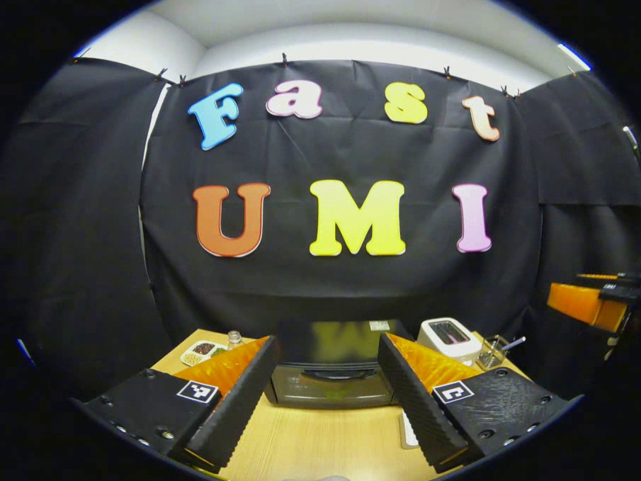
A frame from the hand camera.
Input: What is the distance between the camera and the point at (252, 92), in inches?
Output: Roughly 28.3 in.
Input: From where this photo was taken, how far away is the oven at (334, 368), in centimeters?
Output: Roughly 34.1 cm.
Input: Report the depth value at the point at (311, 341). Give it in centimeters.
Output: Roughly 43.7 cm.
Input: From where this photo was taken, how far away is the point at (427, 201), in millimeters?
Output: Roughly 745 mm.
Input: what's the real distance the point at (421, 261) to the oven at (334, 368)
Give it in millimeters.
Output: Roughly 534 mm.
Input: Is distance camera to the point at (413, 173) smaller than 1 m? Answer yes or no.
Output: Yes.
